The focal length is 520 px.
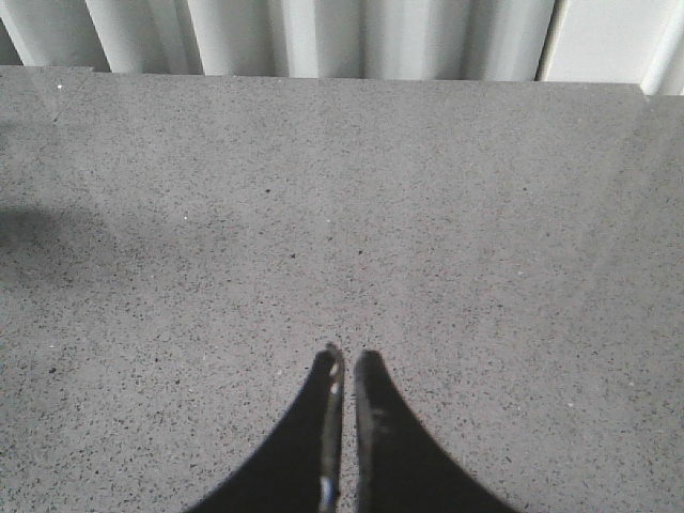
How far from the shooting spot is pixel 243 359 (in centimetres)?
39.4

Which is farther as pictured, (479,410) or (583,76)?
(583,76)

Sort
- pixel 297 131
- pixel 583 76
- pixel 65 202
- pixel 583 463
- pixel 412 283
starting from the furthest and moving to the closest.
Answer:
pixel 583 76, pixel 297 131, pixel 65 202, pixel 412 283, pixel 583 463

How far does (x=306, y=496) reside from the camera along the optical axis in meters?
0.06

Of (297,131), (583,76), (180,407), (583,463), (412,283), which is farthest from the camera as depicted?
(583,76)

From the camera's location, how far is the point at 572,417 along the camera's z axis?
0.36 meters

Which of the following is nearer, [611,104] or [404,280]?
[404,280]

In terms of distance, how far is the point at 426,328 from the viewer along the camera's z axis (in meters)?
0.41

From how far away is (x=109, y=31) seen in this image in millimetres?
643

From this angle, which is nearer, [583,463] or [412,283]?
[583,463]

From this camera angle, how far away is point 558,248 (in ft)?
1.52

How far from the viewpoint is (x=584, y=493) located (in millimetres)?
328

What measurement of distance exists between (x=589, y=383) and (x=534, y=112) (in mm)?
336

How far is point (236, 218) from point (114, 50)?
330 mm

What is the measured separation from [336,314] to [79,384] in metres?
0.19

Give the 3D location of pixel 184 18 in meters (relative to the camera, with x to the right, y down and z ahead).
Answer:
(-0.194, -0.271, 0.632)

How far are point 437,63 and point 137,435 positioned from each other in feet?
1.71

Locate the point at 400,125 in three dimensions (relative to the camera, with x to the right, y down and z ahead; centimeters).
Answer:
(6.1, -13.5, 59.0)

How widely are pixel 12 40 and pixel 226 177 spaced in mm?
383

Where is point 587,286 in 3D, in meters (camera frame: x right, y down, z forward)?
(0.199, 0.035, 0.435)

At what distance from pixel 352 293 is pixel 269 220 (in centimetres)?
11.5

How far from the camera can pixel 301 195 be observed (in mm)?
515

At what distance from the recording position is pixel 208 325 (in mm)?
415
